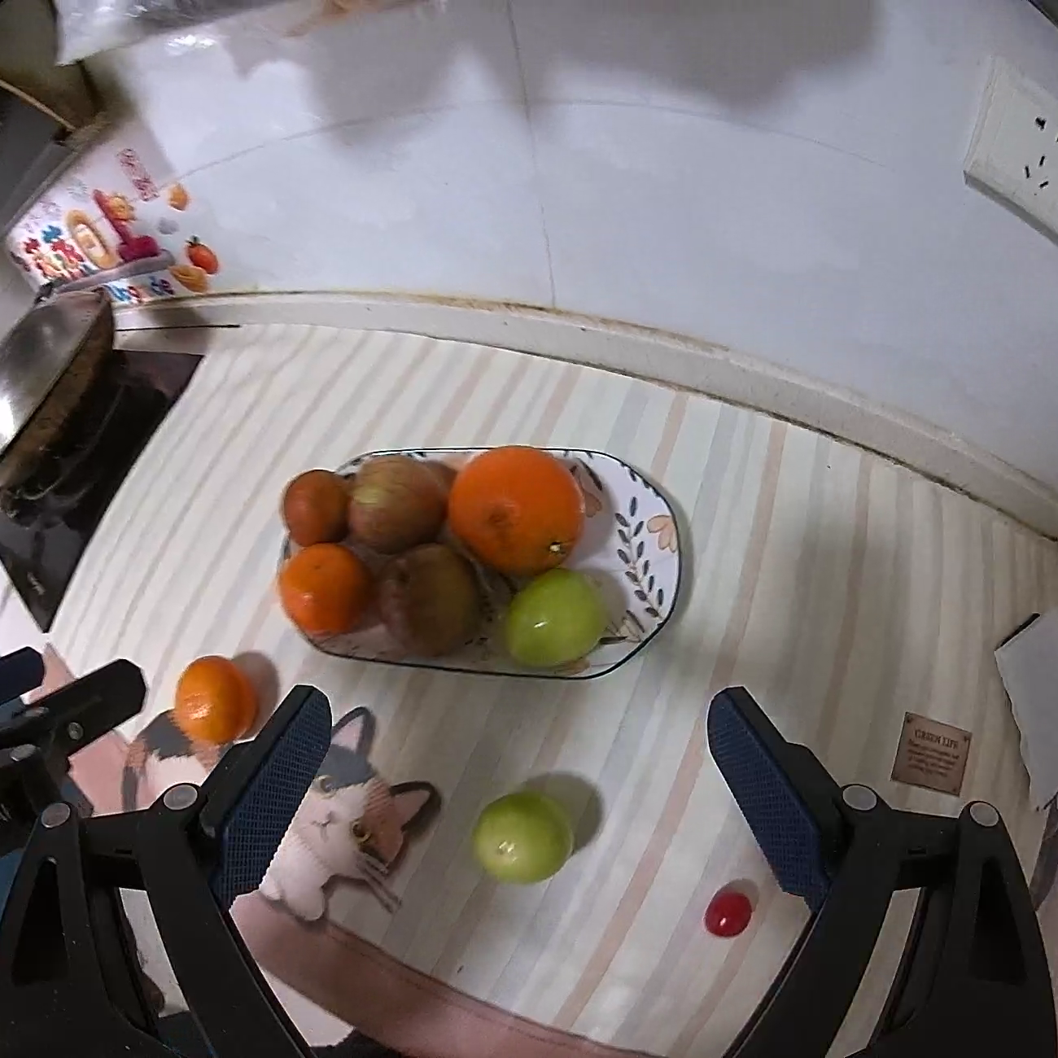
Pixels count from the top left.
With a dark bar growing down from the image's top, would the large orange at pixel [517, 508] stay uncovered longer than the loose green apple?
no
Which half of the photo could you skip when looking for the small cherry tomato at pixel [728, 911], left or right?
left
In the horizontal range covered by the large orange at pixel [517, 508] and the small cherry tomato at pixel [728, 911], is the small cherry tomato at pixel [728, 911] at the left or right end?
right
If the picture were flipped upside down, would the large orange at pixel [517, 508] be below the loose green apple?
yes
